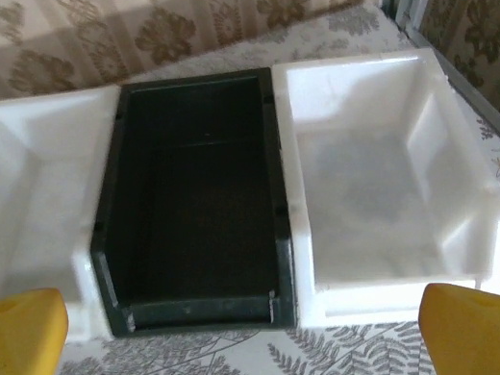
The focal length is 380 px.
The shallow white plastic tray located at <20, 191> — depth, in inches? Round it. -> 13 inches
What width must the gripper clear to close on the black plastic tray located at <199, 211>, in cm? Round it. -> 12 centimetres
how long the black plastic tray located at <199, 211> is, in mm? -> 180 millimetres
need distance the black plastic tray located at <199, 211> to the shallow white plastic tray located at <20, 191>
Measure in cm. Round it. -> 16 centimetres
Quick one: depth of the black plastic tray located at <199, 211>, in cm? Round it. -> 31 centimetres
